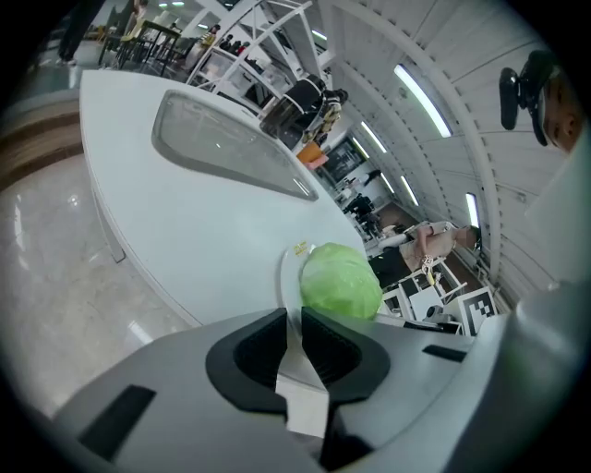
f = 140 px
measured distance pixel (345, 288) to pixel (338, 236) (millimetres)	250
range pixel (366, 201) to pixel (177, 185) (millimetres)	5170
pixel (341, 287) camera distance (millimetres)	115
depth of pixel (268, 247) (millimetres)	143
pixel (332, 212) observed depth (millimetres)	460
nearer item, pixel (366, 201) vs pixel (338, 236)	pixel (338, 236)
